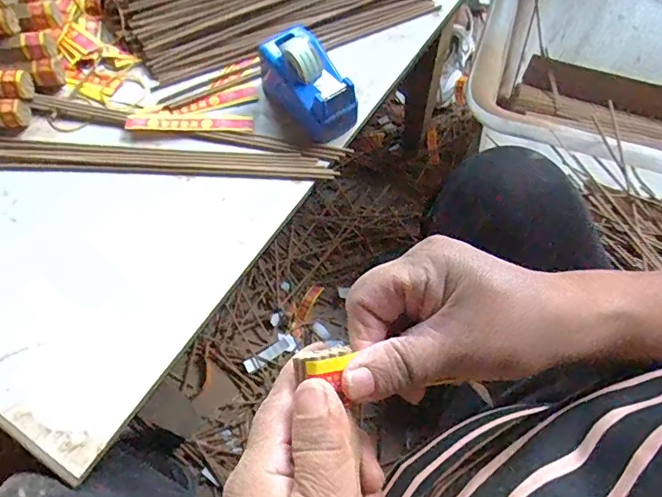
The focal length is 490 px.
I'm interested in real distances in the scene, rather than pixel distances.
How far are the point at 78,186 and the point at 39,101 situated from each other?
101 millimetres

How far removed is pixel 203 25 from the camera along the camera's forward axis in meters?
0.518

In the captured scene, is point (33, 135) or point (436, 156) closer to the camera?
point (33, 135)

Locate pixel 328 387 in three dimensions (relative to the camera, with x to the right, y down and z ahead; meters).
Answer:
(-0.001, 0.055, 0.194)

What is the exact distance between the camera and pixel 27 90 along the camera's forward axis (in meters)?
0.459

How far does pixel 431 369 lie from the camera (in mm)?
196

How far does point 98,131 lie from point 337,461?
0.408 meters

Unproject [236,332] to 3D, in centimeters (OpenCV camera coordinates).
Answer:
(-15.8, 14.0, 81.3)

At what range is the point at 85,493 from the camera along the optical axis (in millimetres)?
338

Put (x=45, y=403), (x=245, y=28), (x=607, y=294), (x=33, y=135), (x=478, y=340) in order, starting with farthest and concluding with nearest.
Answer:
(x=245, y=28)
(x=33, y=135)
(x=45, y=403)
(x=607, y=294)
(x=478, y=340)

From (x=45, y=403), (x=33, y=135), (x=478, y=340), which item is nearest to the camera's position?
(x=478, y=340)

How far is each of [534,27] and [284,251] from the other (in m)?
0.607

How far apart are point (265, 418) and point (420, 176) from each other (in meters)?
0.795

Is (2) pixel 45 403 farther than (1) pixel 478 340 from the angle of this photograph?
Yes

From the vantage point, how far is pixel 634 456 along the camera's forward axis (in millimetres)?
179

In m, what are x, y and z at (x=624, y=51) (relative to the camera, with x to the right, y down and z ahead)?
(0.530, -0.355, 0.877)

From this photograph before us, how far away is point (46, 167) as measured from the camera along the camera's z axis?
1.470ft

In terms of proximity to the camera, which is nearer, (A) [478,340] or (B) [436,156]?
(A) [478,340]

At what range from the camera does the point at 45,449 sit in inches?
13.59

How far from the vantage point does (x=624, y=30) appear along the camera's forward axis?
33.23 inches

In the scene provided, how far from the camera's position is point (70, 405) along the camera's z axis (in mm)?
360

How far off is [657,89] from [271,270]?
0.758m

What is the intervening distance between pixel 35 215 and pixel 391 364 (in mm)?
375
